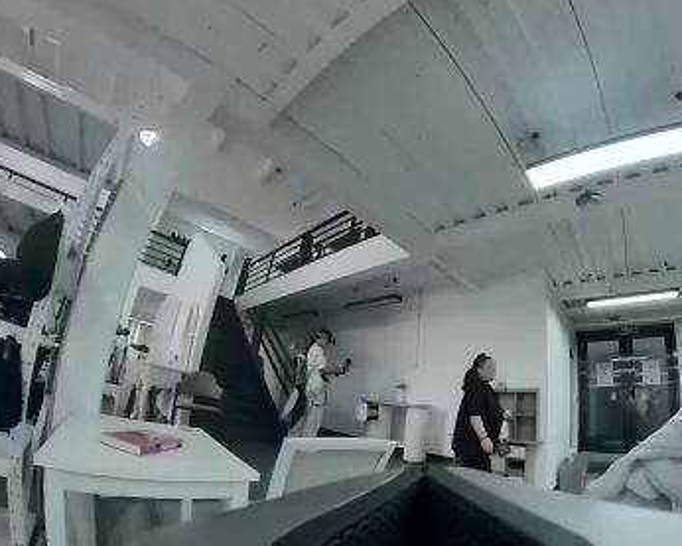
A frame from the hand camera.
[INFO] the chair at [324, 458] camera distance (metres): 0.88
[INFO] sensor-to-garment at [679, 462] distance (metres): 0.09
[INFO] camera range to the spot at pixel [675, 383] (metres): 2.76
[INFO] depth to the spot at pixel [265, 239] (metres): 8.48
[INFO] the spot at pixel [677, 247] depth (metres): 2.02
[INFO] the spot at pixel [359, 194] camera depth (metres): 2.67
